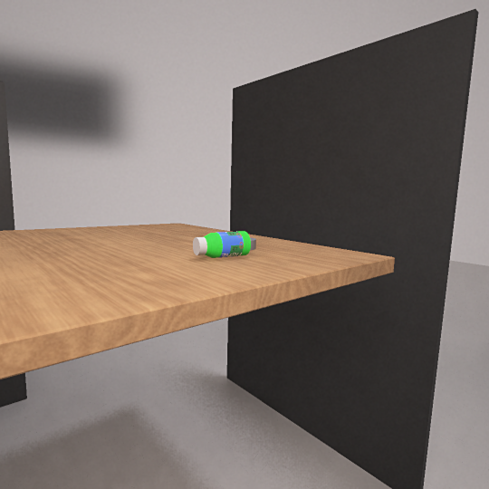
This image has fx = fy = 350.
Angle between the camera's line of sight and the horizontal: 9 deg
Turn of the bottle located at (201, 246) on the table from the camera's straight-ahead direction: 58 deg
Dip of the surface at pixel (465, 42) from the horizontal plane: 90 deg
